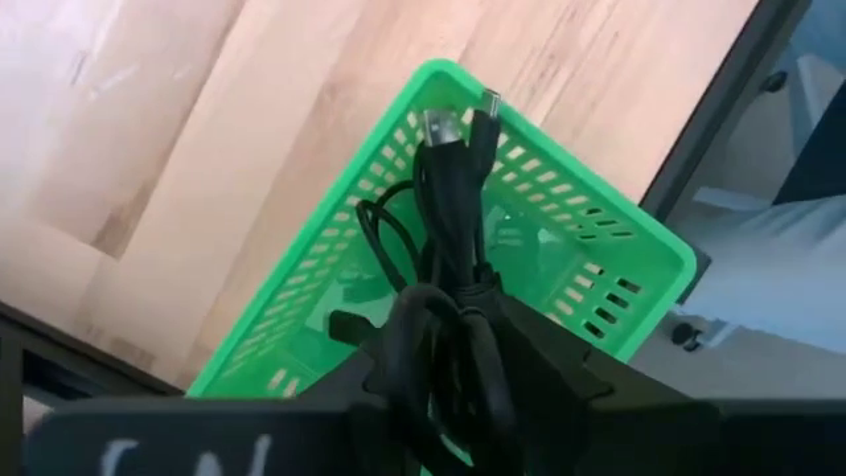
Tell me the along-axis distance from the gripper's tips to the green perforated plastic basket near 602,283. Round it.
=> 6 centimetres
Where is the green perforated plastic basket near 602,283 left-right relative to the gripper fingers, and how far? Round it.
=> right: 6 centimetres
